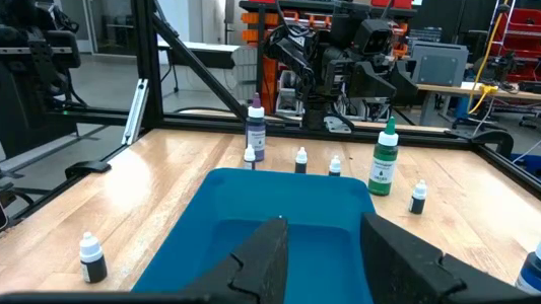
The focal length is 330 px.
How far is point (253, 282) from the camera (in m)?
0.06
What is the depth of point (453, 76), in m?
2.11
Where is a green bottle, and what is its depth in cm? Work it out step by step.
Position in the image: (385, 157)
Edges: (377, 195), (392, 117)
Size in pixels = sqrt((392 - 377)^2 + (195 - 117)^2) = 79 px
Physical size ≈ 12.2 cm
Depth = focal length * physical size / size in pixels = 330 * 12.2 / 79 = 51.0 cm
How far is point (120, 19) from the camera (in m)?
4.33
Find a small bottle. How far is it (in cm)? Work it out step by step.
Position in the image: (91, 257)
Edges: (86, 232), (96, 282)
Size in pixels = sqrt((96 - 86)^2 + (282 - 232)^2) = 51 px
Physical size ≈ 4.8 cm
Depth = focal length * physical size / size in pixels = 330 * 4.8 / 51 = 31.1 cm
